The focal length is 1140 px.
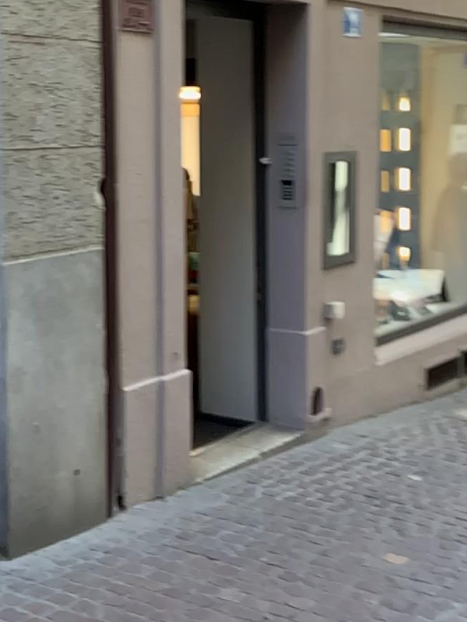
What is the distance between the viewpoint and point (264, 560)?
4393 millimetres

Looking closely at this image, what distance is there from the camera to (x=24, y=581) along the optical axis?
13.4ft

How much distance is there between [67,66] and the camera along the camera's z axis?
4.33m

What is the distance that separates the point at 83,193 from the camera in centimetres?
448

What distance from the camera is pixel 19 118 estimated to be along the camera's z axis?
13.6 ft

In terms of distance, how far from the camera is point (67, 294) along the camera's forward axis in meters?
4.47

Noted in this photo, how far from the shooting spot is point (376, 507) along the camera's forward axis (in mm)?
5055

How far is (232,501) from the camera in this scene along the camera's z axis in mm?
5032

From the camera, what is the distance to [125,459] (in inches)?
193
